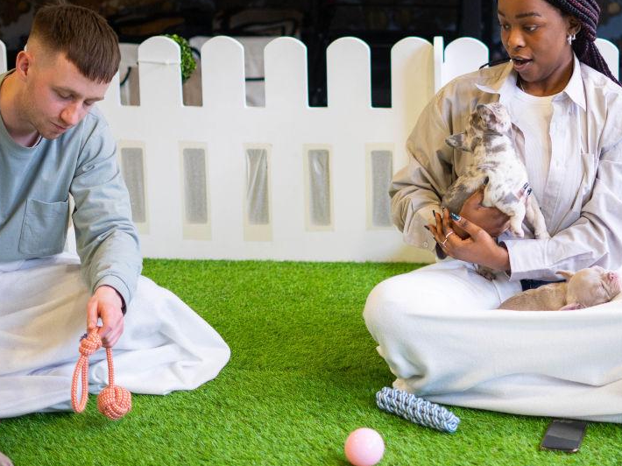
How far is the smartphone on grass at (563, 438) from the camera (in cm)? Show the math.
Opposite edges: (543, 435), (584, 435)
Physical span ≈ 8.8 cm
Span in pixels = 584 - 543 = 41 px
Focal length ≈ 1210 px
Distance = focal length * physical span / span in pixels = 1210 * 8.8 / 41 = 259.7 cm
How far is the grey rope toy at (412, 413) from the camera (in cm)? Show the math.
Opposite edges: (375, 393), (458, 427)
Physical span ≈ 19.6 cm
Span in pixels = sqrt((458 - 375)^2 + (427 - 393)^2) = 90 px
Distance = focal length * physical span / span in pixels = 1210 * 19.6 / 90 = 263.5 cm
